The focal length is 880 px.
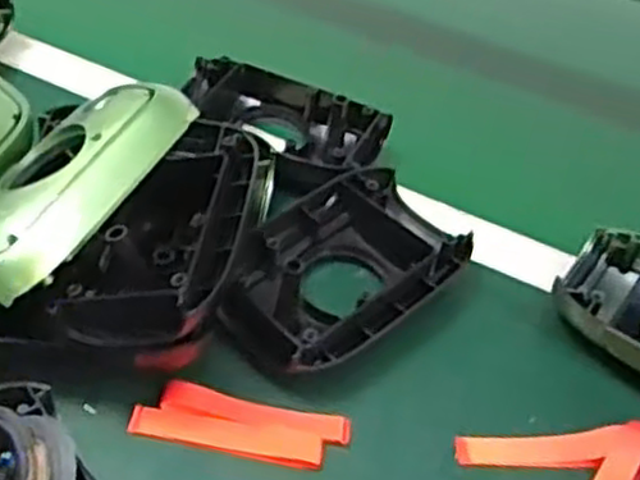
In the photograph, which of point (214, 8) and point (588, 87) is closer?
point (588, 87)

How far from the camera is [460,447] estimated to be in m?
0.474

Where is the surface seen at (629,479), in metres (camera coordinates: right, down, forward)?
(0.155, 0.120, 0.462)

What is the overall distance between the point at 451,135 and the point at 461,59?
0.366ft

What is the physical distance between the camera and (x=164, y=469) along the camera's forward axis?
0.449 m

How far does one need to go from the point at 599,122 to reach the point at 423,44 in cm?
28.2

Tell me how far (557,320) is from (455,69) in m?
0.797

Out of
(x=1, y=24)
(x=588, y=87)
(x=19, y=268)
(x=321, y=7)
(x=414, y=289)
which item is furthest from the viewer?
(x=321, y=7)

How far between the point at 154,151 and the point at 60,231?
2.75 inches

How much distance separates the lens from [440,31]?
1.281 metres

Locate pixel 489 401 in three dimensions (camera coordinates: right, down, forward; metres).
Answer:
(0.093, 0.089, 0.499)

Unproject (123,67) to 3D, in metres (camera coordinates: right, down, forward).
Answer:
(-0.307, -0.270, 1.344)

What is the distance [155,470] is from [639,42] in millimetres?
896

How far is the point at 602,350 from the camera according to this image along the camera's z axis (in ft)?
1.730

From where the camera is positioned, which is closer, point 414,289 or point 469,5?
point 414,289

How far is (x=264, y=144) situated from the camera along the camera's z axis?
0.559m

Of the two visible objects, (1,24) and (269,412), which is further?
(1,24)

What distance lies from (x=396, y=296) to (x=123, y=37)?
3.128ft

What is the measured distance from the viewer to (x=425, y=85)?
131.7cm

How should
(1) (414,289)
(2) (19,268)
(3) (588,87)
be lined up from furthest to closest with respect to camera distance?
(3) (588,87)
(1) (414,289)
(2) (19,268)

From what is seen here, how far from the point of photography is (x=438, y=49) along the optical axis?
1.291 metres

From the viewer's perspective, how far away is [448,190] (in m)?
1.336

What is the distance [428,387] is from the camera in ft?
1.639
